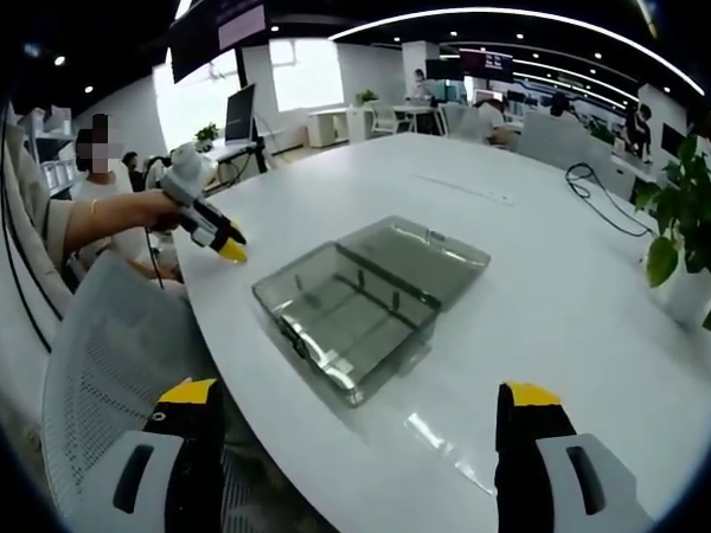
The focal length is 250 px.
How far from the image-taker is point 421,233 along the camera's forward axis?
1.100 ft

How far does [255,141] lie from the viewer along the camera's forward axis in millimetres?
837

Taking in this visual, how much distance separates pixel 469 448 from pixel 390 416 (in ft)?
0.241

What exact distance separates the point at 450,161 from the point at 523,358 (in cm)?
67.7

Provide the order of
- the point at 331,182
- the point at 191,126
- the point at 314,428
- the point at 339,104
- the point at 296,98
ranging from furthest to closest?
the point at 339,104 > the point at 296,98 > the point at 191,126 > the point at 331,182 > the point at 314,428

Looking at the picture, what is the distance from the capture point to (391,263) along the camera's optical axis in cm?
29.0

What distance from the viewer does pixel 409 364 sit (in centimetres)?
21.7

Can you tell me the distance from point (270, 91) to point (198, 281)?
500.1cm

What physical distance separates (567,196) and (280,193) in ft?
2.591

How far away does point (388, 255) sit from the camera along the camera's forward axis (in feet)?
0.999

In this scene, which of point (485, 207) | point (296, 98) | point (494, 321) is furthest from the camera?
point (296, 98)

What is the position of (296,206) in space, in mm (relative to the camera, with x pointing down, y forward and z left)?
(-130, 522, 127)

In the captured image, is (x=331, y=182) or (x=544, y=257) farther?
(x=331, y=182)

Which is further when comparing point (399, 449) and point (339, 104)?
point (339, 104)

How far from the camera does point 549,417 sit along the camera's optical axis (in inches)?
2.46

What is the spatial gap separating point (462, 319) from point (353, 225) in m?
0.249

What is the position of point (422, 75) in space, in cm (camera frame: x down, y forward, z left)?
(-326.8, 323.6, -110.8)

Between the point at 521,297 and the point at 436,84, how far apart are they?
390.7 centimetres

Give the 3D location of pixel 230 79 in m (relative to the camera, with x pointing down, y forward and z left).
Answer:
(-3.426, 3.203, 2.293)

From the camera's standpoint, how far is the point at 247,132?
30.22 inches

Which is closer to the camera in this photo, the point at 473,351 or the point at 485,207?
the point at 473,351

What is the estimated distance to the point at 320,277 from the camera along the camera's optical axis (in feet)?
1.040

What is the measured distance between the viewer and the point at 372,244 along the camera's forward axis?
326 mm
